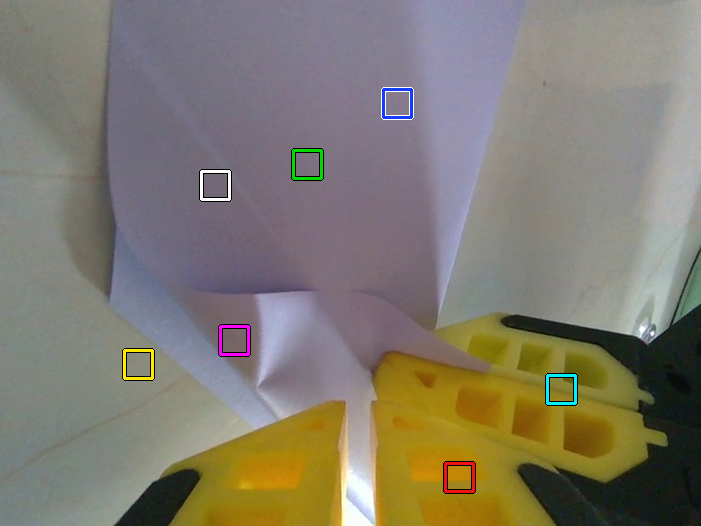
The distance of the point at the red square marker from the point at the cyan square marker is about 50 mm.
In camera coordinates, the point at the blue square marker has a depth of 106 mm.
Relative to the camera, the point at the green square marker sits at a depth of 94 mm.
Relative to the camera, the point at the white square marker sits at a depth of 82 mm.
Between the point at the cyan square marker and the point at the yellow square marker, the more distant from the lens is the point at the cyan square marker.
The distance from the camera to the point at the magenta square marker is 93 mm.
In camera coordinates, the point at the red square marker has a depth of 70 mm.
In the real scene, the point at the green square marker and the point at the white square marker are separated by 21 mm, point to point.
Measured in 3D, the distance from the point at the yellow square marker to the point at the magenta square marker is 19 mm.
